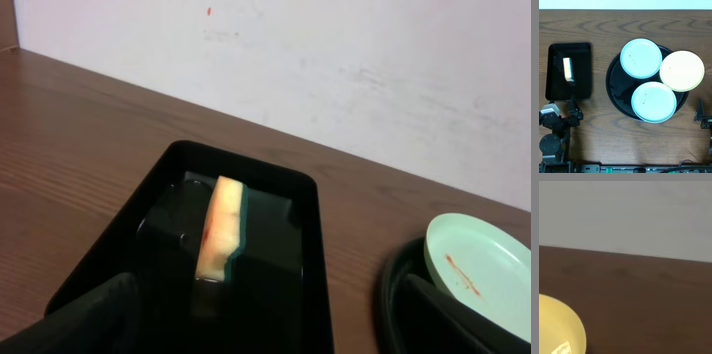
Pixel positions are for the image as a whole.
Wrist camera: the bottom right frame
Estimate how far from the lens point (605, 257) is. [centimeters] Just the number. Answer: 59.6
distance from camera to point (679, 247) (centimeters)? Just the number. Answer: 62.8
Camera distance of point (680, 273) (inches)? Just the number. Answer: 23.1
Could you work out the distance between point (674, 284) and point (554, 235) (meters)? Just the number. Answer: 0.228
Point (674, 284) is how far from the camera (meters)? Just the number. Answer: 0.544
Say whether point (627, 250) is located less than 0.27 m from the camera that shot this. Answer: no
